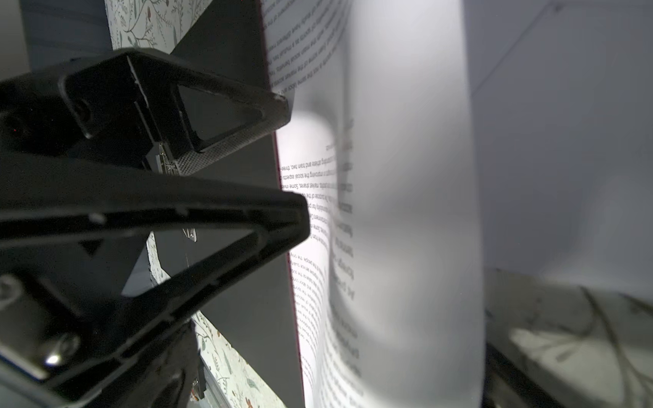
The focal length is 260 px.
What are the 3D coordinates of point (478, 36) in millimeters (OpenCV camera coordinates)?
(47, -48, 77)

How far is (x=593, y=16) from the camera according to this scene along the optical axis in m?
0.060

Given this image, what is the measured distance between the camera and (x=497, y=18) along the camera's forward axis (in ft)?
0.239

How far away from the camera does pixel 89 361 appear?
69 mm

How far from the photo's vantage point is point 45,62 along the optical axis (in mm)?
507

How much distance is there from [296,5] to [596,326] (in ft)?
0.547

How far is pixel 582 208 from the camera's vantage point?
69 mm

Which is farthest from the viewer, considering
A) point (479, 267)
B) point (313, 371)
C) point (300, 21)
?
point (313, 371)

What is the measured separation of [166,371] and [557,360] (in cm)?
11.6

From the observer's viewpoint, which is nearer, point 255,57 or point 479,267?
point 479,267

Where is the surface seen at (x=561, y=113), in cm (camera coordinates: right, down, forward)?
(6.3, -2.3, 6.8)

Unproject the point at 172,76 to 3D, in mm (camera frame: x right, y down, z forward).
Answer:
(-78, -60, 126)

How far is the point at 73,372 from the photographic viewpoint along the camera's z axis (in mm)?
67

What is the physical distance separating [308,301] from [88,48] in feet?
2.418

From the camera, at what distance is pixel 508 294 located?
8.6 cm

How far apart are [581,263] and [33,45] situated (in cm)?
83.8

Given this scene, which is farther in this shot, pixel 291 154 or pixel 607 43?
pixel 291 154

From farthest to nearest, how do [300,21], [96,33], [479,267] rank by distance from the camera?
[96,33] > [300,21] > [479,267]

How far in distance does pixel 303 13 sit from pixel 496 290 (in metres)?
0.143

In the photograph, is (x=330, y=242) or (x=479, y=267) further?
(x=330, y=242)

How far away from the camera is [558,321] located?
7.8cm

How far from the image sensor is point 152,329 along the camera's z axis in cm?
8.0

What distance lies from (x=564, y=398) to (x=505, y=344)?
0.018 meters
